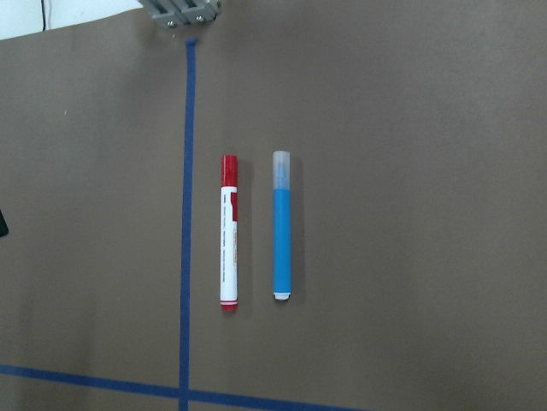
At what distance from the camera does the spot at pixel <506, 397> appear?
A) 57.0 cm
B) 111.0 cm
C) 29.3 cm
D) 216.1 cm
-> C
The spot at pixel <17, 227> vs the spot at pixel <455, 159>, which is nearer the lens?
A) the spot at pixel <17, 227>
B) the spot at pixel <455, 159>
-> B
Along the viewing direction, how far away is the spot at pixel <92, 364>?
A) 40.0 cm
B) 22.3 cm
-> A
